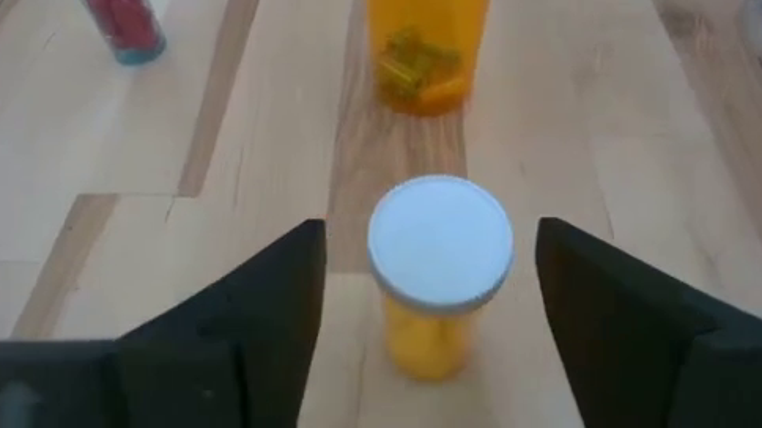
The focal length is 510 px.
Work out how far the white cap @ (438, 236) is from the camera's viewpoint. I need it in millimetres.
93 millimetres
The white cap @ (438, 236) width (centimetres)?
2.6 centimetres
